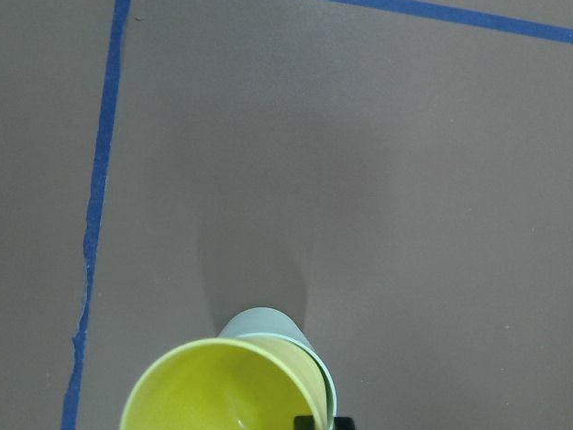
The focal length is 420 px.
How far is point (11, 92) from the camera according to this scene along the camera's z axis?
27.7cm

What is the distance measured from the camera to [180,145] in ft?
0.941

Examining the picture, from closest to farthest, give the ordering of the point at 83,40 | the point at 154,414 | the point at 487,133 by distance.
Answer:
the point at 154,414 → the point at 83,40 → the point at 487,133

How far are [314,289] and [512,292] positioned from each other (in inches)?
5.79

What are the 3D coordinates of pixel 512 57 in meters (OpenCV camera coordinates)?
(0.161, -0.112, 0.298)

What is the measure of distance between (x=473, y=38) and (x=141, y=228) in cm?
26.6

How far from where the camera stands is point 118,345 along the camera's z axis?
0.294 m

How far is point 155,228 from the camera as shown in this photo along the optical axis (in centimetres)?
29.0

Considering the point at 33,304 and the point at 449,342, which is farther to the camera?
the point at 449,342

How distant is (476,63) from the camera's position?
11.68 inches

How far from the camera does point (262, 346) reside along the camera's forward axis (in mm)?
180

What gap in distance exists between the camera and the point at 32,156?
28.1cm

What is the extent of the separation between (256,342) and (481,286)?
0.199 metres

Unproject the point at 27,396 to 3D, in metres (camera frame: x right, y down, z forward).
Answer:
(-0.178, 0.125, 0.292)

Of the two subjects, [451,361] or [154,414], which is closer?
[154,414]

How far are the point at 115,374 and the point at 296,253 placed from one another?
0.497 ft

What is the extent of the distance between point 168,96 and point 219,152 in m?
0.050

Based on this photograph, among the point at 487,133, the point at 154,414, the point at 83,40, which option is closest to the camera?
the point at 154,414

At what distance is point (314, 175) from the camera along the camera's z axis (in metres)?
0.294

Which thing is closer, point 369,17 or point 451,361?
point 369,17

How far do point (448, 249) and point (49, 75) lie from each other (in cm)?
29.8

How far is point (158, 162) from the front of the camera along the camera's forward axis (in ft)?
0.940

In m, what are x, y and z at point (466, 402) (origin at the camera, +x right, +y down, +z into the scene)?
(0.134, 0.139, 0.314)
